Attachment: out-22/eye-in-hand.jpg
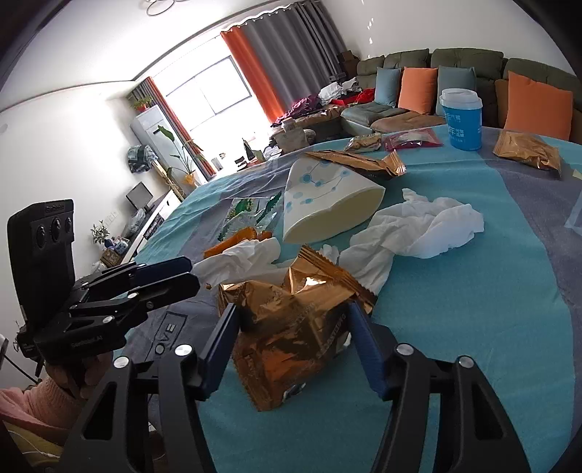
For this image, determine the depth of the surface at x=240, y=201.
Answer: About 0.25m from the camera.
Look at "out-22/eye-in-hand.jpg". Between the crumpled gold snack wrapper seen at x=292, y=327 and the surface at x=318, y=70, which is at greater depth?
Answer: The surface at x=318, y=70 lies farther out.
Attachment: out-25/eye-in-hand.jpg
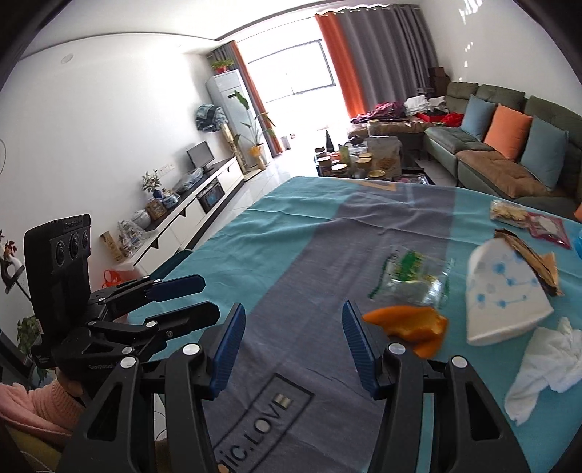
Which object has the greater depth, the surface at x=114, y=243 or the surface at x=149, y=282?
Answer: The surface at x=114, y=243 is further away.
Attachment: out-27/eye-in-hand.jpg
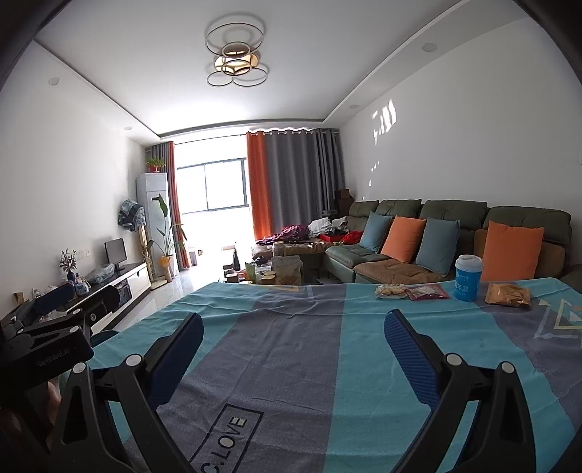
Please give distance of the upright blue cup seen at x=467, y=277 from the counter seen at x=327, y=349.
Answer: Best guess: 0.27m.
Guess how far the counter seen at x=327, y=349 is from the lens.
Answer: It's about 0.26m away.
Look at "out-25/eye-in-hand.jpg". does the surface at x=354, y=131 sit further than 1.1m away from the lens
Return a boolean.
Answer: true
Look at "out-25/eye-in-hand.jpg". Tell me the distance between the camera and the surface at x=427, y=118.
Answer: It's 1.75m away.
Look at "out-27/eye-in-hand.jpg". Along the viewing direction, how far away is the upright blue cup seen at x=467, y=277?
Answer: 0.30m.
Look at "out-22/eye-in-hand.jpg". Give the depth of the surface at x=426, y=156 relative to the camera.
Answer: The depth is 0.22m.
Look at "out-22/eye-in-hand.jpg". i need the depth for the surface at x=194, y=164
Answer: Its depth is about 3.19m.
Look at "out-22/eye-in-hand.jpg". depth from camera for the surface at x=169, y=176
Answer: Approximately 2.82m.
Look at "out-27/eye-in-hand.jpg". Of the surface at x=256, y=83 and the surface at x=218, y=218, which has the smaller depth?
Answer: The surface at x=256, y=83 is closer.
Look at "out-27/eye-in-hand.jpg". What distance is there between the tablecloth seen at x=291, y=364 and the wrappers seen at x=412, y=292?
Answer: They're about 0.27m apart.
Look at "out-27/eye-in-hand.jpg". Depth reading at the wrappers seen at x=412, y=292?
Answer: Its depth is about 0.38m.
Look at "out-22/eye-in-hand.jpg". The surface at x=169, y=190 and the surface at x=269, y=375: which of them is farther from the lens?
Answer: The more distant is the surface at x=169, y=190.
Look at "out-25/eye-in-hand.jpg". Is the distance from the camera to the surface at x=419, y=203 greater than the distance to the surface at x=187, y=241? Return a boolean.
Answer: false
